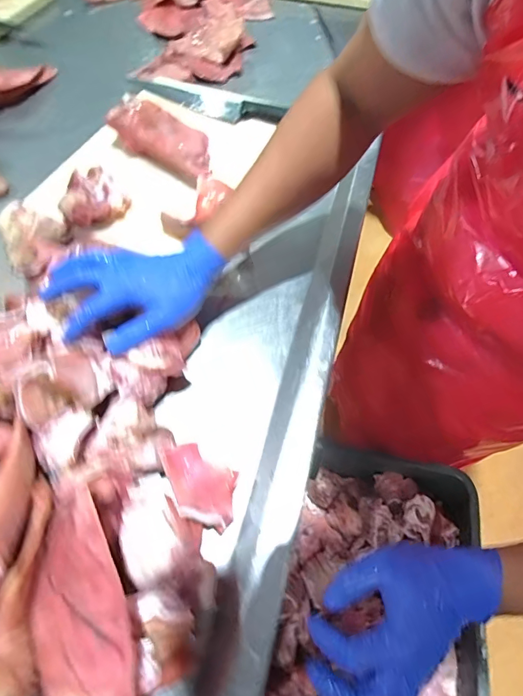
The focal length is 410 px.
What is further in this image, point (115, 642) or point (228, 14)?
point (228, 14)

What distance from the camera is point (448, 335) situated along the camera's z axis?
48.7cm

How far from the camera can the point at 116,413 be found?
15.11 inches

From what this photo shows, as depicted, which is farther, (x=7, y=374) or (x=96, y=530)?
(x=7, y=374)

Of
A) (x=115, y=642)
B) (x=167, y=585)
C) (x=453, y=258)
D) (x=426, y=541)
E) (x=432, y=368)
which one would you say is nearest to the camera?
(x=115, y=642)

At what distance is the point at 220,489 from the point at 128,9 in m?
1.094

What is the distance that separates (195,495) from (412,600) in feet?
0.618

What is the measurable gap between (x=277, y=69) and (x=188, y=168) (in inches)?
14.88

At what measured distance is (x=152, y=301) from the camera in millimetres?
417

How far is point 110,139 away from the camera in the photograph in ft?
2.062

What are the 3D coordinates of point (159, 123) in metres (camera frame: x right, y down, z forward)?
(-0.146, -0.336, 0.579)

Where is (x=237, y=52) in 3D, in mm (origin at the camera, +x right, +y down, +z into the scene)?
(-44, -591, 756)

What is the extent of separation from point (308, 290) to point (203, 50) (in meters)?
0.597

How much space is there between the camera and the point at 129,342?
0.417 metres

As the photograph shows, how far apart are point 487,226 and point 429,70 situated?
0.126 metres

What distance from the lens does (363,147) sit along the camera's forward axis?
1.267 ft

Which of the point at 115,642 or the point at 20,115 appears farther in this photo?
the point at 20,115

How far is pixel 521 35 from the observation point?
172 millimetres

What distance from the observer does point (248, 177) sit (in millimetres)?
409

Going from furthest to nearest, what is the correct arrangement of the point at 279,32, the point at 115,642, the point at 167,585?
the point at 279,32, the point at 167,585, the point at 115,642

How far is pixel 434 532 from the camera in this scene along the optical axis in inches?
27.44

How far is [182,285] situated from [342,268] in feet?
0.642

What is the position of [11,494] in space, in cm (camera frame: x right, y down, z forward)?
(-19.1, 10.8, 34.5)
